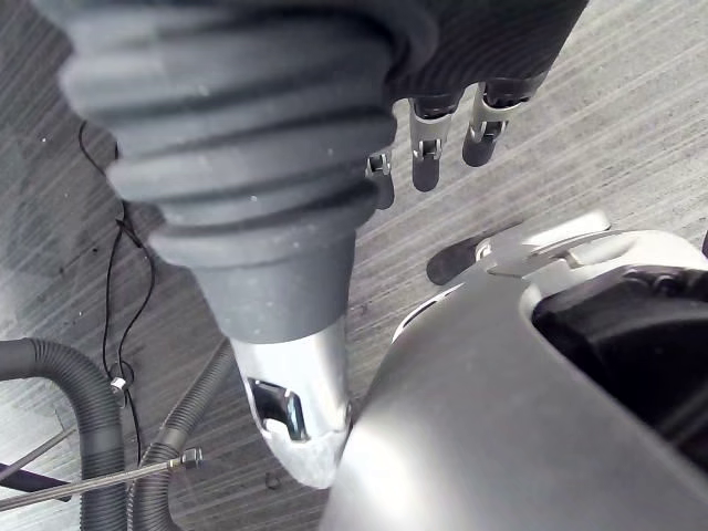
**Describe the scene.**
Parts of a robotic hand with grey and silver fingers fill much of the view, above a grey floor with a streaked pattern. A smooth silver-grey casing with a dark opening is at the lower right. Ribbed hoses, a thin dark cable and a metallic rod-like piece lie on the left.

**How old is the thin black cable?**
The photo doesn't show how old the cable is, so I can't tell.

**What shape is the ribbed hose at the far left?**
It is a ridged tube that bends downward in a curve.

**How far apart are the surface at (459,45) and the surface at (277,492) in real space, point to point? I need it in meters.**
0.883 m

